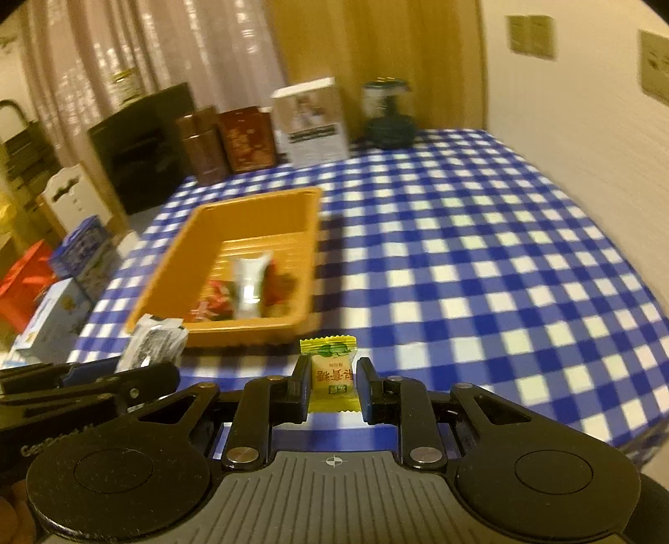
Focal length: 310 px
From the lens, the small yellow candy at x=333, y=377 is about 143 millimetres away.
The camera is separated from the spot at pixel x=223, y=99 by 1379 millimetres.
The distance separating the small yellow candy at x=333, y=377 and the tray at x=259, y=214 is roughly 392 millimetres.
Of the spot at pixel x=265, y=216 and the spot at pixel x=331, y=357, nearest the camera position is the spot at pixel x=331, y=357.
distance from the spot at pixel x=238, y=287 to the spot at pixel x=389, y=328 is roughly 179 millimetres
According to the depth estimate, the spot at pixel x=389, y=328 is 321 millimetres from the camera.
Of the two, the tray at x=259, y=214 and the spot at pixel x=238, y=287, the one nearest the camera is the spot at pixel x=238, y=287.
